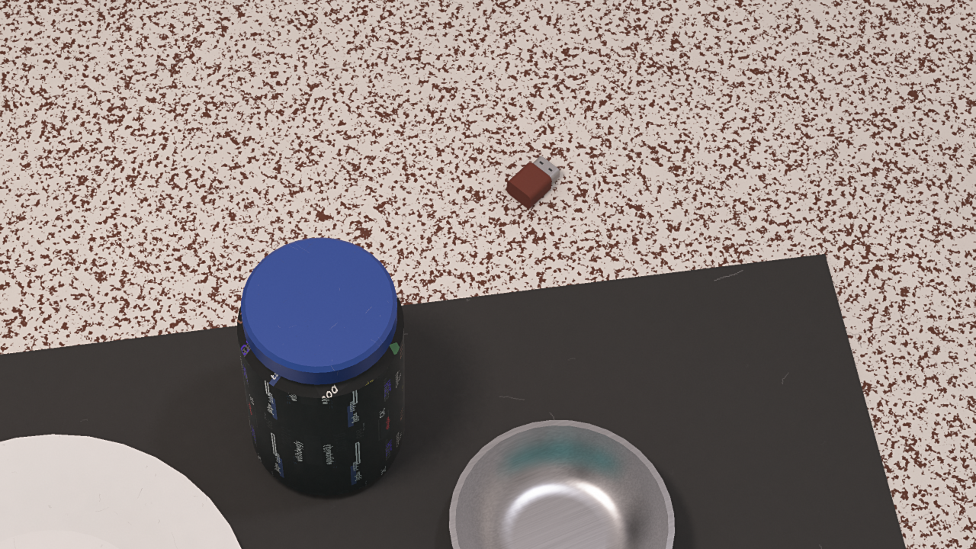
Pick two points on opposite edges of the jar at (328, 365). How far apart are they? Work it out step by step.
Actual span ≈ 7.3 cm
Edge pixels: (241, 367), (403, 365)
Span in pixels = sqrt((403 - 241)^2 + (367 - 365)^2) = 162 px
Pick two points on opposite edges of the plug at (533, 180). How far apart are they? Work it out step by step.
Actual span ≈ 2.7 cm
Edge pixels: (515, 198), (551, 164)
Span in pixels = sqrt((551 - 515)^2 + (198 - 164)^2) = 50 px
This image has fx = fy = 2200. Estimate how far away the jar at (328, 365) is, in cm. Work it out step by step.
Depth = focal length * actual span / span in pixels = 2200 * 7.3 / 162 = 99.1 cm
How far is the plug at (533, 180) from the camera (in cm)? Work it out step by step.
Depth = focal length * actual span / span in pixels = 2200 * 2.7 / 50 = 118.8 cm
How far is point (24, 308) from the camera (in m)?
1.113
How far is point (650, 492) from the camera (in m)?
1.048
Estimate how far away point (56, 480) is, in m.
1.049
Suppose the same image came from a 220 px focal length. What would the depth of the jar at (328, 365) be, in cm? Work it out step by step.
Depth = focal length * actual span / span in pixels = 220 * 7.3 / 162 = 9.9 cm
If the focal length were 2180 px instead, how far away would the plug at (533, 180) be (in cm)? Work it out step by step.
Depth = focal length * actual span / span in pixels = 2180 * 2.7 / 50 = 117.7 cm
